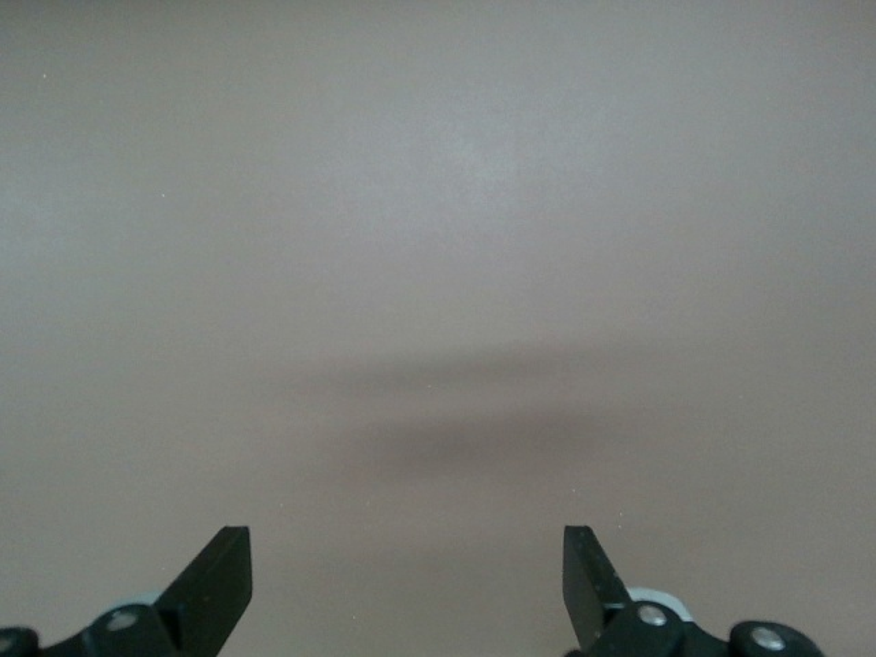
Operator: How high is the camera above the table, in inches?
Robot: roughly 22 in
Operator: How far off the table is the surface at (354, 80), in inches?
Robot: roughly 0 in
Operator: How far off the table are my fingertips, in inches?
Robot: roughly 16 in
